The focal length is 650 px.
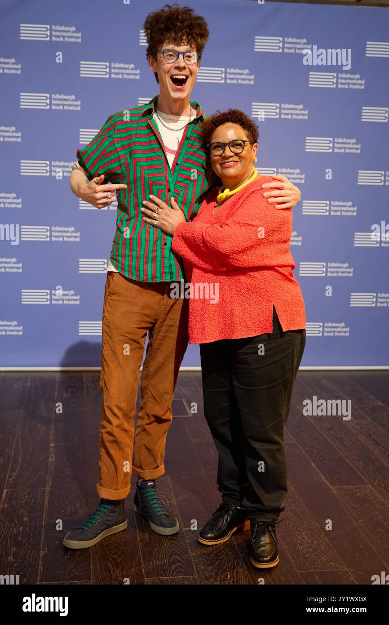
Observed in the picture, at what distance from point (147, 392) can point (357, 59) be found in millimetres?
3057

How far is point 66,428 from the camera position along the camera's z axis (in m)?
3.39

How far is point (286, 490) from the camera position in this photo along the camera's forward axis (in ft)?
7.29

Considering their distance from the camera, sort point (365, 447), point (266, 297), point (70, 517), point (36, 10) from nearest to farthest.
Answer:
point (266, 297) → point (70, 517) → point (365, 447) → point (36, 10)

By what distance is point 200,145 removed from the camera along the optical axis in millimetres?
2273

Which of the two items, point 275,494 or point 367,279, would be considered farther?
point 367,279

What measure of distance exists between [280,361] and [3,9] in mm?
3151

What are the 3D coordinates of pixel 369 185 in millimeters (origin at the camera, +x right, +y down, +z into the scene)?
(1217, -880, 4516)

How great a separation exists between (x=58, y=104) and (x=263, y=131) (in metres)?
1.35

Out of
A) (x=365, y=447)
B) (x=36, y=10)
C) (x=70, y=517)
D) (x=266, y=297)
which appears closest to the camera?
(x=266, y=297)

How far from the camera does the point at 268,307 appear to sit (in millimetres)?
2086

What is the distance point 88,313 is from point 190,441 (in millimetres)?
1481

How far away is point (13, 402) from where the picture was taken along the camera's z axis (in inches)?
150

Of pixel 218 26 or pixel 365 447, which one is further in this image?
pixel 218 26

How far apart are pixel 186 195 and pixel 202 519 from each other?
4.09 feet

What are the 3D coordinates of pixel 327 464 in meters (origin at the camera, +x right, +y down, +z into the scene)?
(0.63, 0.72, 3.07)

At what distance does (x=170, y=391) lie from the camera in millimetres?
2426

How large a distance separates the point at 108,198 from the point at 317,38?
9.04 feet

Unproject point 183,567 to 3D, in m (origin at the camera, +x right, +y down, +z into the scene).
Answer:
(-0.04, 0.86, 2.21)

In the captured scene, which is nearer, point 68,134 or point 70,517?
point 70,517

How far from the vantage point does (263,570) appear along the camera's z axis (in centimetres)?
221

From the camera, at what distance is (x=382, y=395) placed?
13.5ft

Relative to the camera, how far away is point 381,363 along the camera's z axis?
15.5ft
